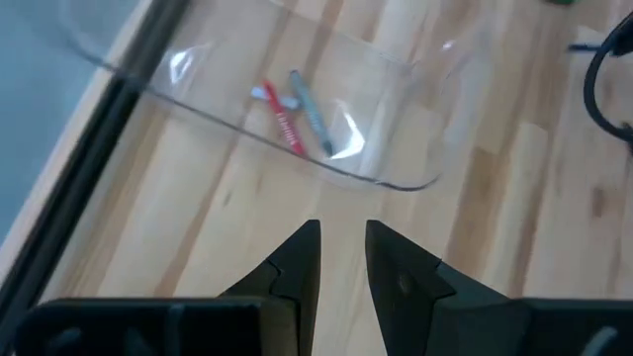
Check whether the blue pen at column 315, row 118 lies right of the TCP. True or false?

false

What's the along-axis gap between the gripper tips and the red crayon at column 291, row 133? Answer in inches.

The forward offset of the red crayon at column 291, row 133 from the gripper's fingertips along the gripper's axis is 7.9 inches.

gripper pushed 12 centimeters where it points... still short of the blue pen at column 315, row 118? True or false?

true

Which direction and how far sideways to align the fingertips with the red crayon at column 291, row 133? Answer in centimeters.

The lateral shift required before the jaws line up with the red crayon at column 291, row 133 is 3.7 centimeters to the left.

